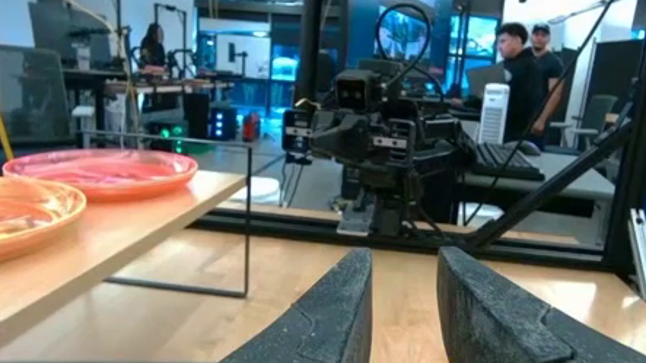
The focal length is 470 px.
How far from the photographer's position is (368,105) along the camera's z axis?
62.5cm

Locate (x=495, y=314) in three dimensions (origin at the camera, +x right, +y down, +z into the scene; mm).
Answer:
(26, 20, 68)

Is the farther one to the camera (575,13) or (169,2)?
(169,2)

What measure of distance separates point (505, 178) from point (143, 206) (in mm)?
823

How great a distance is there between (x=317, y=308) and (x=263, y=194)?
5.997ft

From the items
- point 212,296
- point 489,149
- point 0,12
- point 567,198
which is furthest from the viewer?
point 0,12

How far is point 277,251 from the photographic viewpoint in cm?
71.1

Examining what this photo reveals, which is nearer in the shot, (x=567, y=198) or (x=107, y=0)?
(x=567, y=198)

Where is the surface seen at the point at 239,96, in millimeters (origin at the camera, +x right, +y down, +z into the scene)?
(-896, -923, 5285)

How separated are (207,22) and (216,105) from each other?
0.888 metres

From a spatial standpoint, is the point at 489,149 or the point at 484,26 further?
the point at 484,26

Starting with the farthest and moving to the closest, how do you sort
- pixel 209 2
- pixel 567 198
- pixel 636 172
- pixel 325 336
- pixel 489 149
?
pixel 209 2
pixel 489 149
pixel 567 198
pixel 636 172
pixel 325 336

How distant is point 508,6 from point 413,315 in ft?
16.478

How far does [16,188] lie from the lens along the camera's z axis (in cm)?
36.9

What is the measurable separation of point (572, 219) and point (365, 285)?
1055 mm

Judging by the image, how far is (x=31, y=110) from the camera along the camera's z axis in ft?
9.145

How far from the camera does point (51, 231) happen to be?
0.300 meters

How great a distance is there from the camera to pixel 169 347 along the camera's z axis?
0.455 m

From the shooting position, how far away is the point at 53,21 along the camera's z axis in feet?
12.743

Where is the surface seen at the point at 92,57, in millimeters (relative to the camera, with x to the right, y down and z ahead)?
(-1843, -995, 3966)

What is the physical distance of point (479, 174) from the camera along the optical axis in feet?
3.385

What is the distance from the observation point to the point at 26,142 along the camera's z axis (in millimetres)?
2741

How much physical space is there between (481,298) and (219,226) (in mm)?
731
